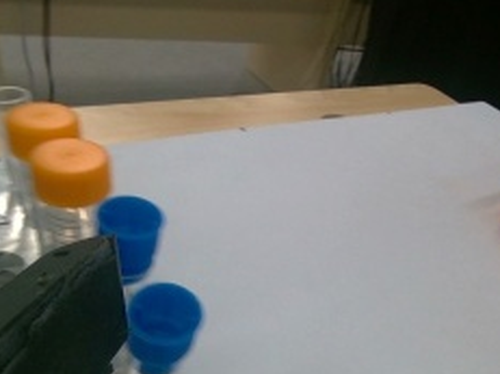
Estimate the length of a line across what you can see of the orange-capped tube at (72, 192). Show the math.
Physical size ~ 1.9 cm
Edges: (38, 196), (109, 188)
Apparent size = sqrt((109 - 38)**2 + (196 - 188)**2) = 71 px
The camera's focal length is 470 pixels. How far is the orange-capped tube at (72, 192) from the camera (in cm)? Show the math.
Distance from the camera = focal length * physical size / apparent size = 470 * 1.9 / 71 = 12.6 cm
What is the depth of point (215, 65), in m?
2.26
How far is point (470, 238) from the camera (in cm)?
38.7
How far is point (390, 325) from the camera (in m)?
0.29
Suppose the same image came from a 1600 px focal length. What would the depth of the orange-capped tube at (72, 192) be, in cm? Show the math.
Distance from the camera = focal length * physical size / apparent size = 1600 * 1.9 / 71 = 42.8 cm
